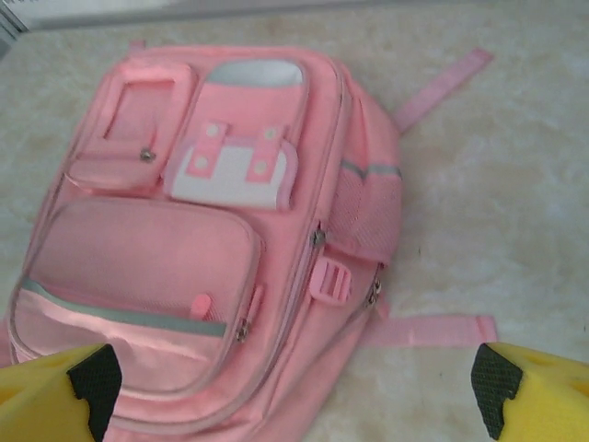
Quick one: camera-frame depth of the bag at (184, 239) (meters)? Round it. 0.30 meters
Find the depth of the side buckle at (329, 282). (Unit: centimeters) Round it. 29 centimeters
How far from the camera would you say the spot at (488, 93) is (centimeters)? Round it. 43 centimeters
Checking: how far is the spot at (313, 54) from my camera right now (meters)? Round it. 0.37 meters
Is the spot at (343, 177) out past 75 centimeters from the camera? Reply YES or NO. NO
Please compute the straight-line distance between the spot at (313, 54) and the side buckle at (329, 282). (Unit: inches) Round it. 9 inches
